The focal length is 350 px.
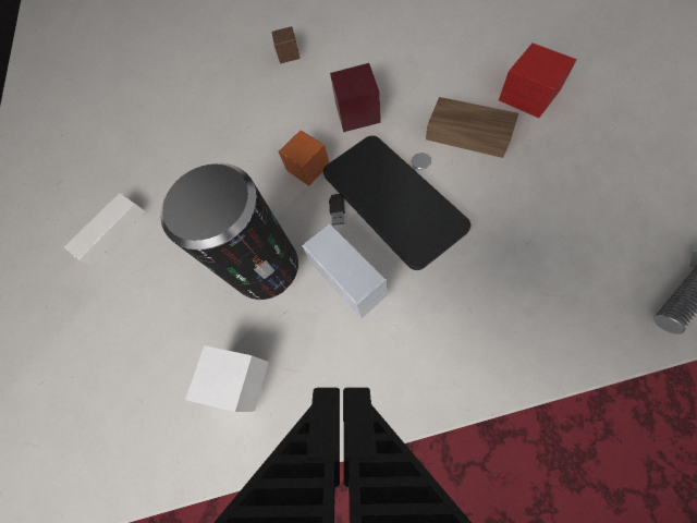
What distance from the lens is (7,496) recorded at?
0.29m

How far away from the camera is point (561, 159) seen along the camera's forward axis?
351 mm

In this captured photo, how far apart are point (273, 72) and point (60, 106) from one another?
0.29 metres

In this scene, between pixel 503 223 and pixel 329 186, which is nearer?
pixel 503 223

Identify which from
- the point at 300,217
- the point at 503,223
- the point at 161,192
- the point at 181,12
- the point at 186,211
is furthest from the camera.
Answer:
the point at 181,12

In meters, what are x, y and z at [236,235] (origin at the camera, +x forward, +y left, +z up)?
(0.223, 0.071, 0.016)

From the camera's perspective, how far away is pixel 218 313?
0.33 m

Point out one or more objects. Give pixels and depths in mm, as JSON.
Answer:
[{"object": "phone", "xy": [396, 202], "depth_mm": 344}, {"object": "can", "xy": [230, 230], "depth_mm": 220}, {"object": "block", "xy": [346, 269], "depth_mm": 281}, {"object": "cube", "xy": [304, 157], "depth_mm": 346}, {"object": "coin", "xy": [420, 160], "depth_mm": 367}, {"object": "plug", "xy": [337, 209], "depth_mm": 347}]

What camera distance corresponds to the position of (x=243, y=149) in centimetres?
40.3

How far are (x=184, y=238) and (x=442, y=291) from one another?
0.696ft

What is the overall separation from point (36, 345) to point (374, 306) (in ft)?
1.07

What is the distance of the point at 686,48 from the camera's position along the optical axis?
1.264 feet

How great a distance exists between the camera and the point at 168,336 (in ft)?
1.07

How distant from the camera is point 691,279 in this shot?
0.28 m

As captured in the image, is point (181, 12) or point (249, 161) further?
point (181, 12)

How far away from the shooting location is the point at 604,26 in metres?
0.41

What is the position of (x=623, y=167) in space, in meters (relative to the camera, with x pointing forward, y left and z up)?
(0.340, -0.265, 0.091)

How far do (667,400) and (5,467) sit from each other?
4.347ft
